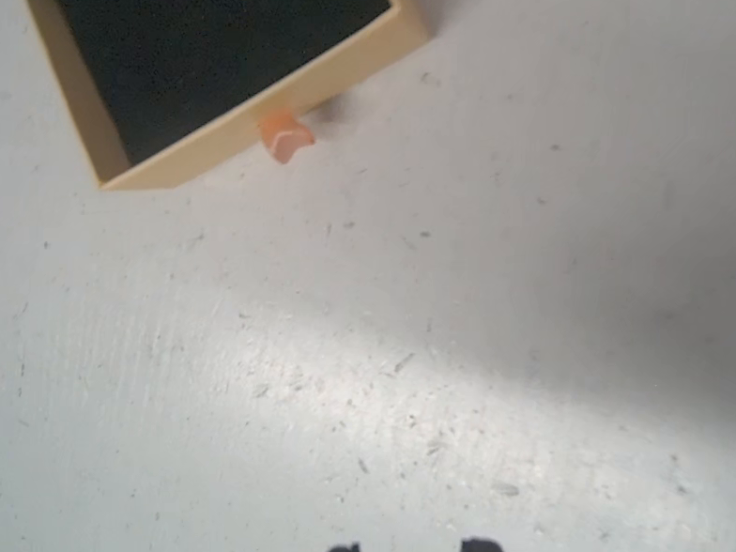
quick q: the surface at (485, 468) under 0.1 m from the cam? (yes/no)
Answer:
no
How distant is the surface at (547, 496) from the surface at (145, 51)? (Unit: m) Roughly is fine. Answer in a sentence.
Answer:
The direct distance between the surface at (145, 51) and the surface at (547, 496) works out to 0.15 m.
checking depth order, the surface at (394, 131) or the surface at (303, 502) nearer the camera? Answer in a sentence.
Answer:
Between the surface at (394, 131) and the surface at (303, 502), the one that comes first in depth is the surface at (394, 131).
What's the distance to the surface at (729, 79) from the camera position? (Unit: m) Roughly is fine. Answer in a sentence.
Answer:
The surface at (729, 79) appears at a camera distance of 0.14 m.
From the camera, how far is the surface at (547, 496)? (Unit: m) Roughly is fine. Answer in a sentence.
Answer:
In this image, the depth of the surface at (547, 496) is roughly 0.17 m.
